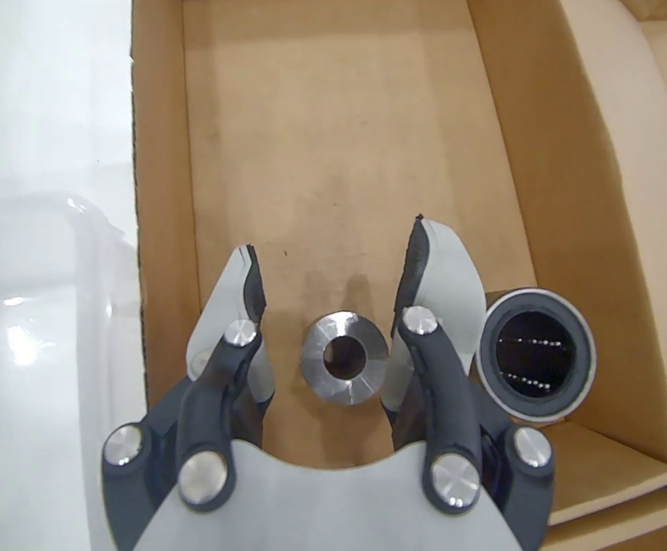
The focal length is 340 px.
3D dist point (77,488) to the filter at (534,359) = 240mm
the filter at (534,359) distance to camera = 138mm
point (523,488)-point (21,419) closer to camera = Point (523,488)
point (77,488) depth estimate = 184mm
